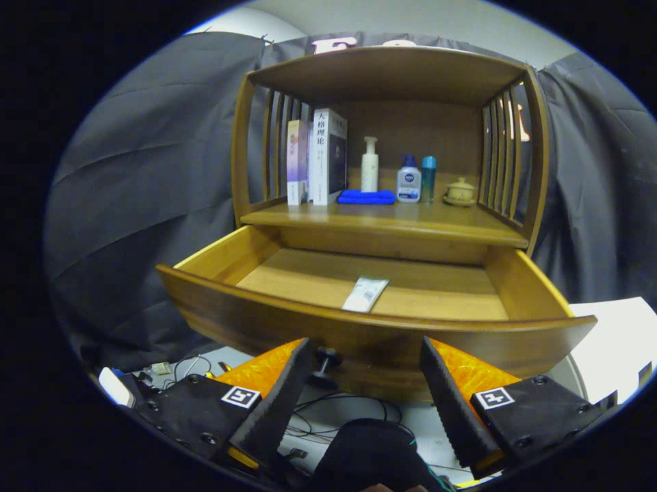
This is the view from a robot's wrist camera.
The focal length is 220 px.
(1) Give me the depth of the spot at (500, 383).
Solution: It's 6.0 cm away.
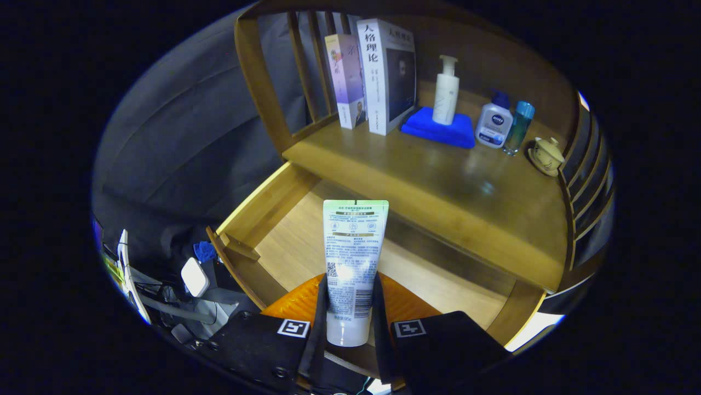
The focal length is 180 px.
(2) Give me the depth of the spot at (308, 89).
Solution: It's 25.5 cm away.
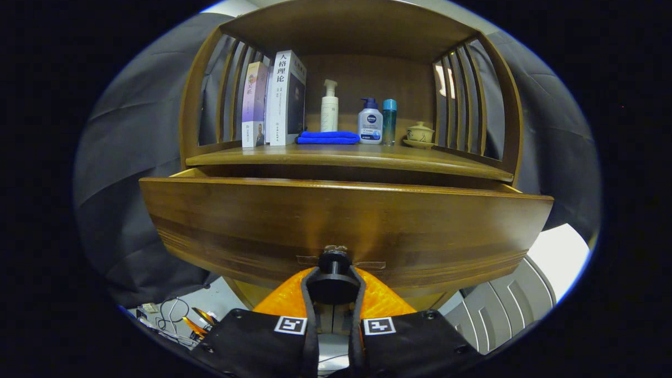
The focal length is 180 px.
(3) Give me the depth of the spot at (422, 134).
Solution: It's 40.9 cm away.
